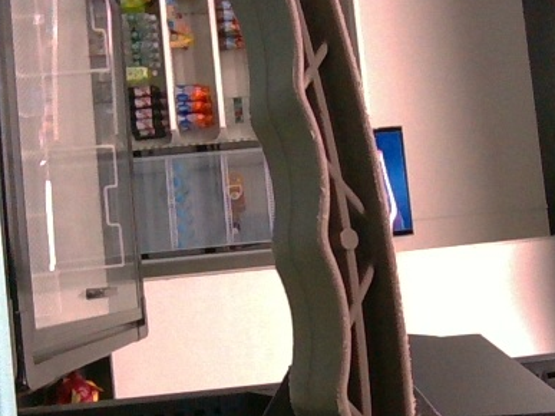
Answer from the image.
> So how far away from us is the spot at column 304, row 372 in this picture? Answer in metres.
0.071 m
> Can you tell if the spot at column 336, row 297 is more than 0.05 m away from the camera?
yes
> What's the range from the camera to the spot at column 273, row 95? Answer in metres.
0.078 m
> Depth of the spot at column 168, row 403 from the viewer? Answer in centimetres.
67.2 cm
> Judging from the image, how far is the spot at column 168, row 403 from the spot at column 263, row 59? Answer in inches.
25.9 in
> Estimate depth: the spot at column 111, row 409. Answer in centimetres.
67.1 cm
